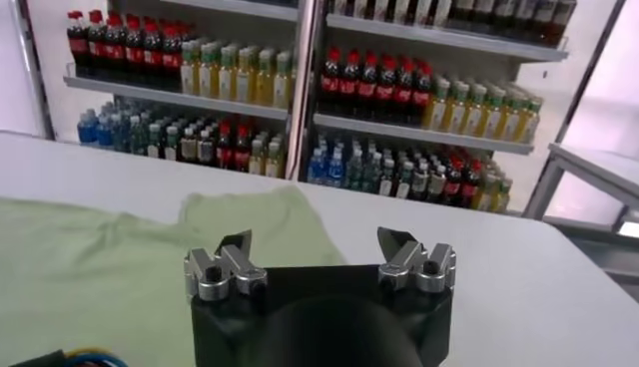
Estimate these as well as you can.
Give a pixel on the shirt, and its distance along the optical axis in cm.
x=110, y=264, 30.5 cm
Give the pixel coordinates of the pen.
No pen in view, so I can't say.
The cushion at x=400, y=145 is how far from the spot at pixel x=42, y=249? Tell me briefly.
I don't see a cushion.
